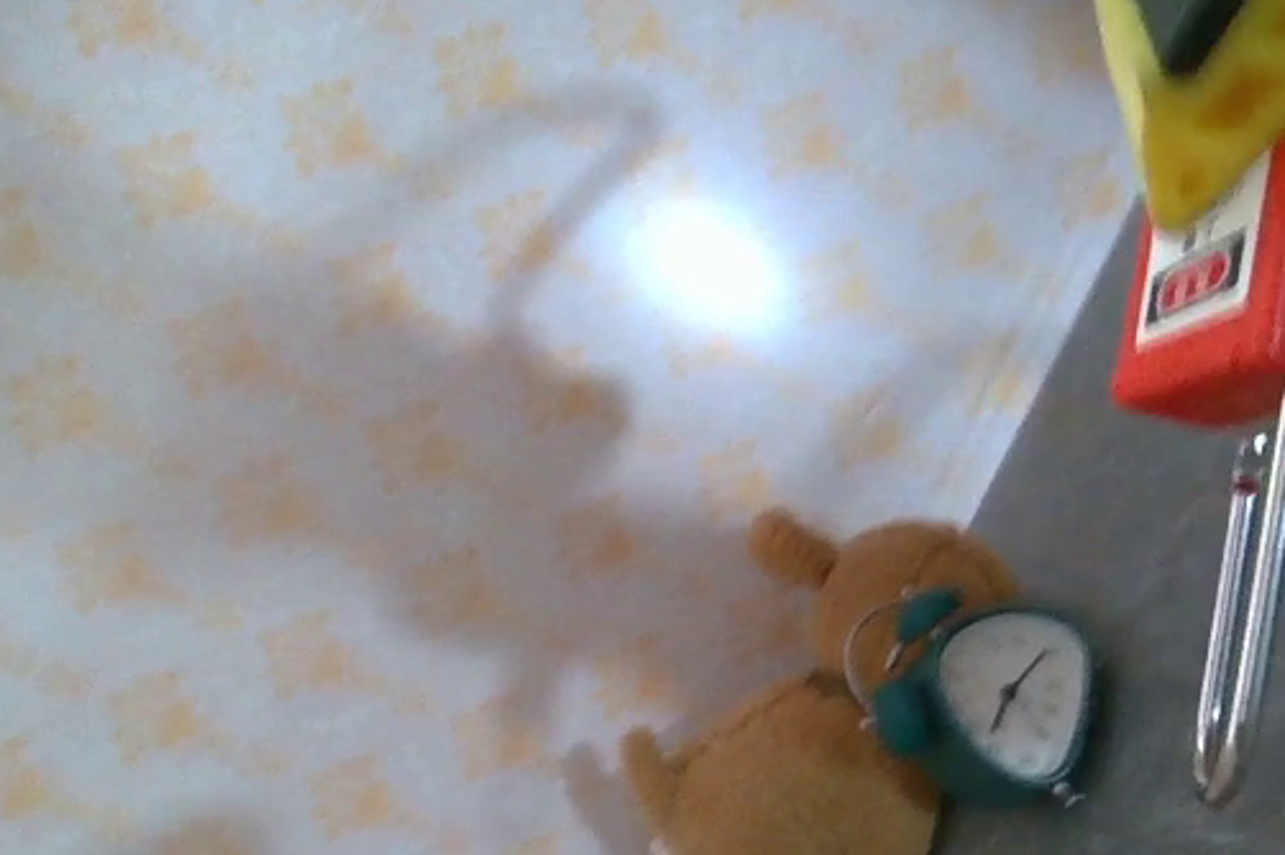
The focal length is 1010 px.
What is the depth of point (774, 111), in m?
0.626
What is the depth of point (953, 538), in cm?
53.2
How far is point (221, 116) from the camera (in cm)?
56.5
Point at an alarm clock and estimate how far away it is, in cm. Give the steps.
Pixel: (989, 707)
Edge pixels: (848, 679), (1088, 715)
Apparent size = √((1088 - 848)² + (715 - 679)²) = 243 px
Physical size ≈ 10.8 cm
Depth = focal length · physical size / apparent size = 1010 · 10.8 / 243 = 44.9 cm
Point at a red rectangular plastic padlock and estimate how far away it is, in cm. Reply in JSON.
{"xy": [1283, 285], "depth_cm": 12.6}
